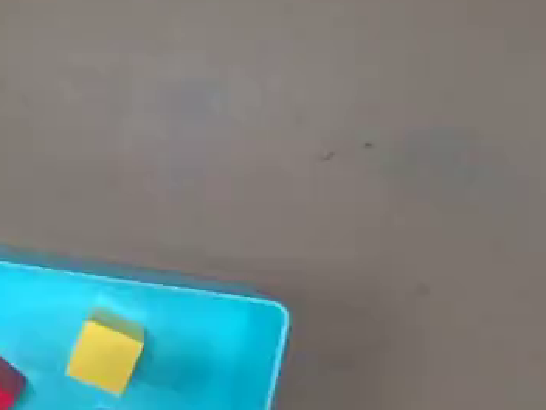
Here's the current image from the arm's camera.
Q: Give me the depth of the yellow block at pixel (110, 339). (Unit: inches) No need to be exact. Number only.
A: 19
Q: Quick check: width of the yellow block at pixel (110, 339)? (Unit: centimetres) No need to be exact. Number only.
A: 5
